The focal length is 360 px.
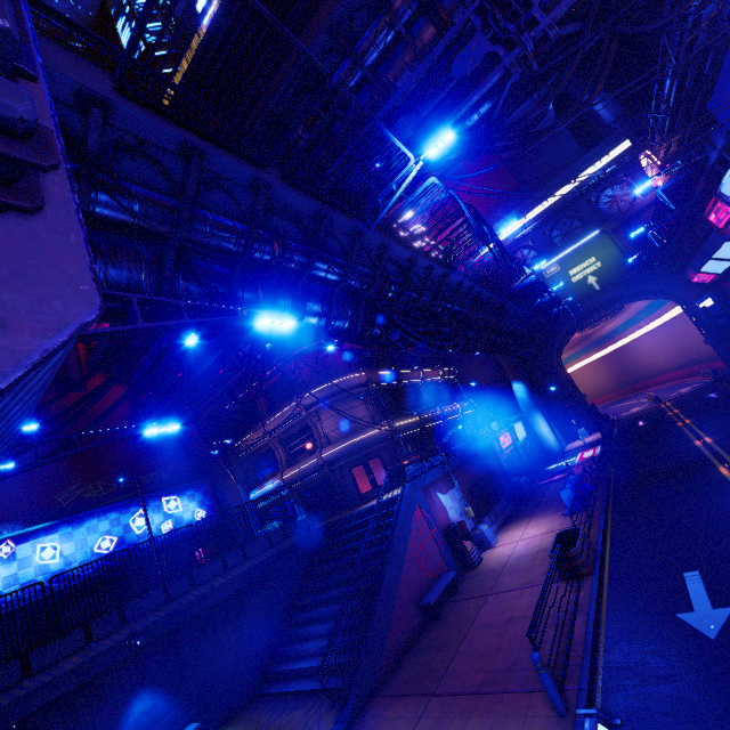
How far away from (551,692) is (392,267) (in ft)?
40.5

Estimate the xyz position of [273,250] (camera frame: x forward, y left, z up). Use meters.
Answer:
(8.73, 2.20, 2.74)

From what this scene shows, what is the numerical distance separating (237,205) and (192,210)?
0.92 m

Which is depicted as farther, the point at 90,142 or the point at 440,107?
the point at 440,107

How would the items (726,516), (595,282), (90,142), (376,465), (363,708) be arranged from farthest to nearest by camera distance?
(595,282) → (376,465) → (726,516) → (363,708) → (90,142)

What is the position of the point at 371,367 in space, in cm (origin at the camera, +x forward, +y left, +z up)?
(3281, -56, -26)

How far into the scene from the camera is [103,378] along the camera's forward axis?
23031 millimetres

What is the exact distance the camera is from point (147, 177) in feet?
22.1

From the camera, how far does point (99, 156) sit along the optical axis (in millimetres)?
6090

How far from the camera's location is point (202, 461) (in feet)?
81.8

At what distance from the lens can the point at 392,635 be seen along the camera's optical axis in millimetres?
12484

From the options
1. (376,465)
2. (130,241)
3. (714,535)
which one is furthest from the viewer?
(376,465)

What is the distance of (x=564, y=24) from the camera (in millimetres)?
9945

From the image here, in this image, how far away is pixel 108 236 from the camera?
22.1ft

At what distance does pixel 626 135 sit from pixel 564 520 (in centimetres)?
4152

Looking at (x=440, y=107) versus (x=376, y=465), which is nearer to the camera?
(x=440, y=107)

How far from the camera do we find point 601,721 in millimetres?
6812

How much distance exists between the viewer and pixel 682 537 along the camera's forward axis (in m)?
11.9

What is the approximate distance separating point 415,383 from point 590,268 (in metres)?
22.4

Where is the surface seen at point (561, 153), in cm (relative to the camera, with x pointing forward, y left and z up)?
(4975, -2682, 2884)

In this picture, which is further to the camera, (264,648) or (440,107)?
(264,648)

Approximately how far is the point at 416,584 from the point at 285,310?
12.0 meters

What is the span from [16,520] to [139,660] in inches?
403
